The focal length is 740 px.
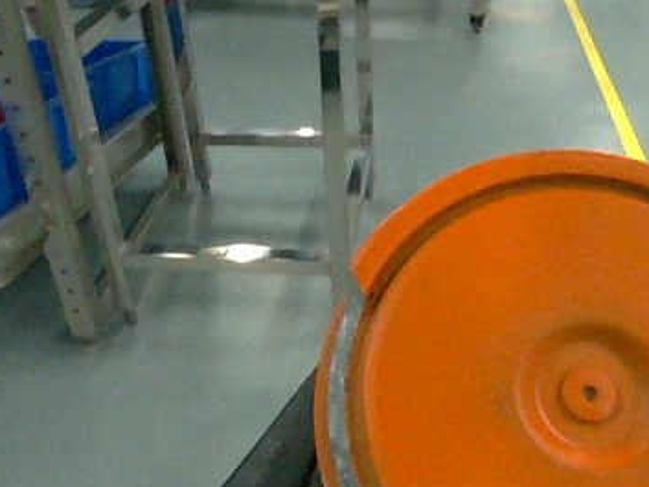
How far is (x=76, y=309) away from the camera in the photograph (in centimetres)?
158.1

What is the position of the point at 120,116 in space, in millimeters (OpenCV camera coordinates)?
(-510, -324, 1953)

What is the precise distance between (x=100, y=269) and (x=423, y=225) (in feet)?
6.063

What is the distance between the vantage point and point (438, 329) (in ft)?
0.223

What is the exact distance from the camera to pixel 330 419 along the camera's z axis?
0.070 m

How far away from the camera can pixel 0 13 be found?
1.228 meters

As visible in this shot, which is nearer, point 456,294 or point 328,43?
point 456,294

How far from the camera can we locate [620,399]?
64 millimetres

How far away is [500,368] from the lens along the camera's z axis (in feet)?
0.219

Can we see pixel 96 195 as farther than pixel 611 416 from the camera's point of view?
Yes

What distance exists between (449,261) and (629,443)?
23 millimetres

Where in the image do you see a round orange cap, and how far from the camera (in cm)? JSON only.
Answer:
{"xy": [591, 392], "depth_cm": 6.5}

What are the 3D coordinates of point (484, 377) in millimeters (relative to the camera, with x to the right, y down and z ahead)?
(15, 12, 67)

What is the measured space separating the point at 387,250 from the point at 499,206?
1.1 cm

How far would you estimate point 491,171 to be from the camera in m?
0.070

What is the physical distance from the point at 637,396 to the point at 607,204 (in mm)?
18

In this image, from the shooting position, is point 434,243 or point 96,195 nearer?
point 434,243

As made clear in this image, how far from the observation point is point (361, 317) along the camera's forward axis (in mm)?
70
